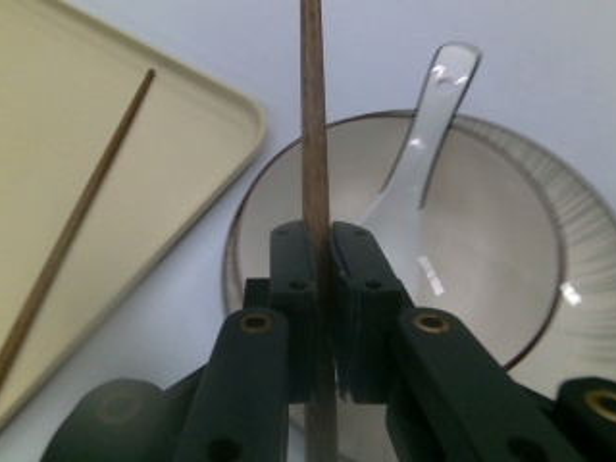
Q: What is the distance between the point at x=79, y=258 and the white spoon near x=426, y=145, measured point to point in centimeters? Spell it out.
A: Twenty centimetres.
Q: I wonder if the point at x=378, y=353 is further away from the camera than the white spoon near x=426, y=145. True or false?
A: False.
Q: i need the depth for the point at x=102, y=77
Report lengths in centimeters. Spell it out.
A: Thirty-one centimetres.
Q: For the point at x=79, y=258 and the point at x=97, y=120, whose distance to the camera is larger?
A: The point at x=97, y=120.
Q: How far from the camera would you say the point at x=328, y=335 is in centimeters? Spell it out.
A: Nine centimetres.
